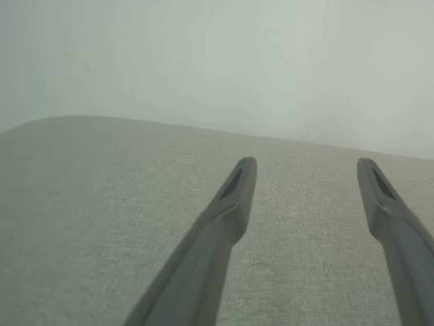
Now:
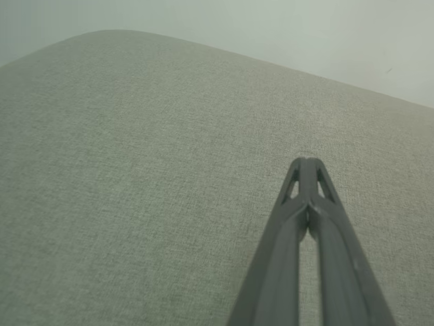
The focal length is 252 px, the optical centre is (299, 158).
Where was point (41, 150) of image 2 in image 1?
out of view
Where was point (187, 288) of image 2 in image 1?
out of view
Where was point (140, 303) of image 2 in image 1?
out of view
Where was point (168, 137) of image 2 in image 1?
[82, 275]
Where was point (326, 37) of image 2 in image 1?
[286, 95]
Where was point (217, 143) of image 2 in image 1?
[146, 273]
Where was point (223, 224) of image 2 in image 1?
out of view
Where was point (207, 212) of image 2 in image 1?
out of view
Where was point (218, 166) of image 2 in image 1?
hidden
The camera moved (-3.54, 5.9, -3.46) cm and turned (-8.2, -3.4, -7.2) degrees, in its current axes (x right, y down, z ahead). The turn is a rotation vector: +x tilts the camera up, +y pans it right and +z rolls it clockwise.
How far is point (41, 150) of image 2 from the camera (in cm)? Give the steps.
Match in image 1: out of view, so can't triangulate
Depth ≈ 18.6 cm
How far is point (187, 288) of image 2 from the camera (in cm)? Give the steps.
Match in image 1: out of view, so can't triangulate
Depth ≈ 14.8 cm
